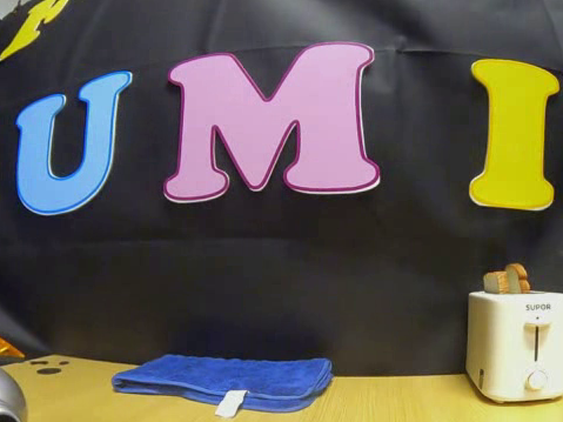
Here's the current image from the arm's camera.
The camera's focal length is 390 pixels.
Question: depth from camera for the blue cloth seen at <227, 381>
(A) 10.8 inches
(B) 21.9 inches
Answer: (B)

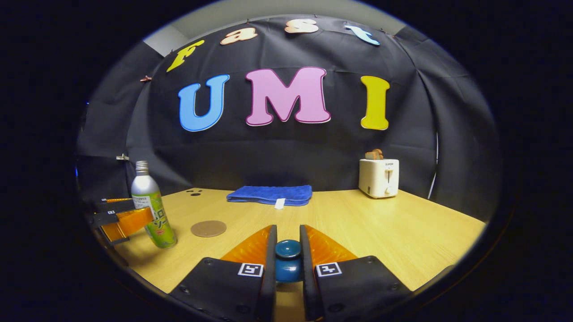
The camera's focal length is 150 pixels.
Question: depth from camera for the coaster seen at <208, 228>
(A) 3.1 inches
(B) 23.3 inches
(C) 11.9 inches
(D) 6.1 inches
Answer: (C)

